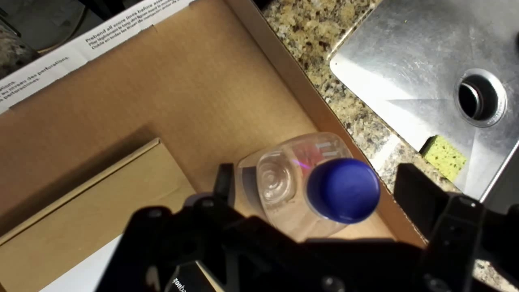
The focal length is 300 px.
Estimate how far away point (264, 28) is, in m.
0.294
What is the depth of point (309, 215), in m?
0.178
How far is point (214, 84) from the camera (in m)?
0.310
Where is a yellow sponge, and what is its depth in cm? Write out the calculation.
Pixel: (443, 158)
Opposite edges: (426, 141), (460, 171)
Span in pixels = sqrt((460 - 426)**2 + (171 - 141)**2) = 45 px
Physical span ~ 7.5 cm
Depth = focal length * physical span / span in pixels = 300 * 7.5 / 45 = 50.0 cm
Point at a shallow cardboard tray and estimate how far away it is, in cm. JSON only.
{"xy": [195, 72], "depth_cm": 30.7}
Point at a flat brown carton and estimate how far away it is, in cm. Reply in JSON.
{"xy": [122, 203], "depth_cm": 25.8}
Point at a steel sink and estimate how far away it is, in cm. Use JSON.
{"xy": [405, 77], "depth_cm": 53.6}
